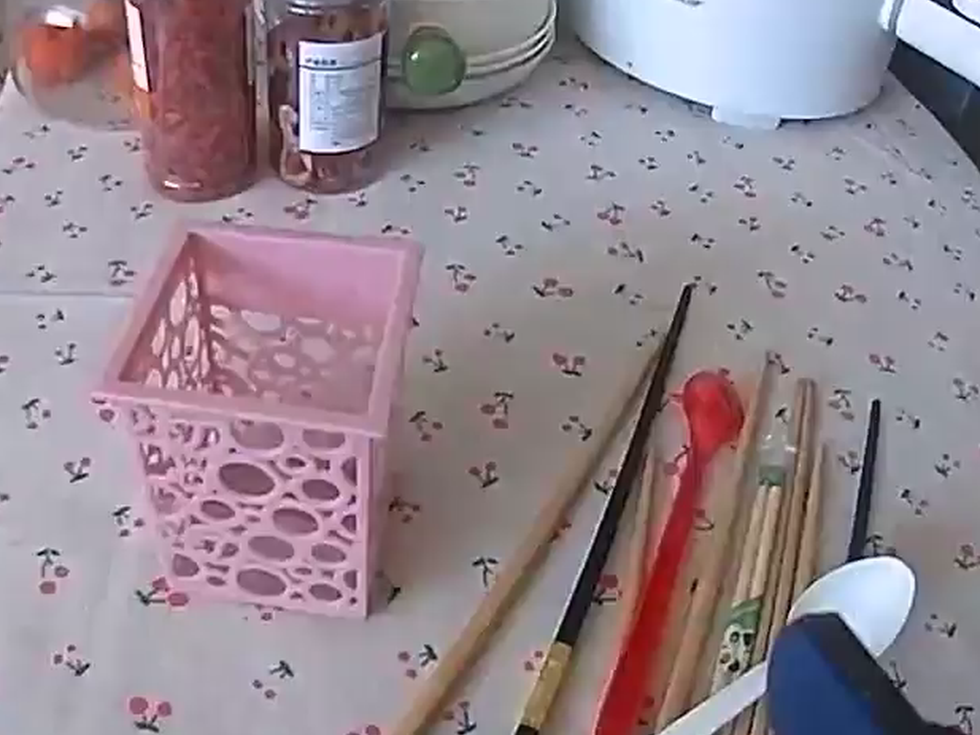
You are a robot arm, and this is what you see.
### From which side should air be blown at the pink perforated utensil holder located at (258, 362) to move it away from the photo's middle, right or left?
Right.

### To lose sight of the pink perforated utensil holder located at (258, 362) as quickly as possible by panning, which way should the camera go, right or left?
Right.

